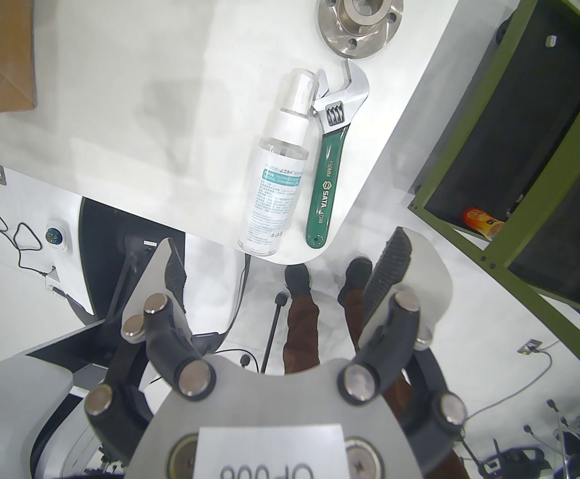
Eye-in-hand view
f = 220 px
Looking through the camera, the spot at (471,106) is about 548 mm away.
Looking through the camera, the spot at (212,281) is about 726 mm away.
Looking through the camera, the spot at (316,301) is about 1071 mm away.
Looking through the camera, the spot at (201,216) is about 221 mm away.
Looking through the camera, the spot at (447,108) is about 652 mm away.
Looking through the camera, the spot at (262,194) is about 167 mm away.
